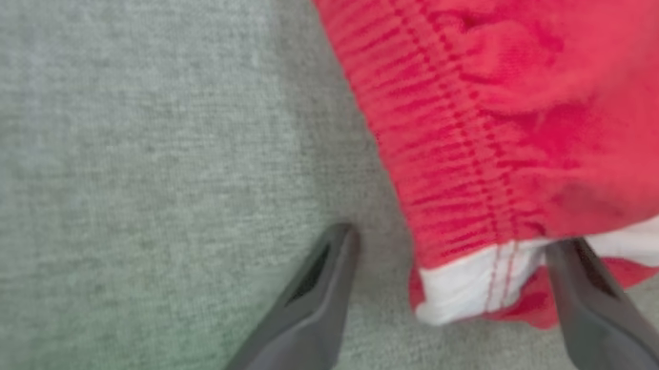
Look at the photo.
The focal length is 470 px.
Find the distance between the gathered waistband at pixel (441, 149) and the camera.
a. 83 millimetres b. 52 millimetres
a.
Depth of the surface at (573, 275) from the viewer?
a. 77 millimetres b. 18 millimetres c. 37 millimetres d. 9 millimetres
a.
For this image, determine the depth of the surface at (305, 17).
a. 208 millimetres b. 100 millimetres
b.
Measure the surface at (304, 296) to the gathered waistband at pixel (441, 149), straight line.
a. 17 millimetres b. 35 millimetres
b.
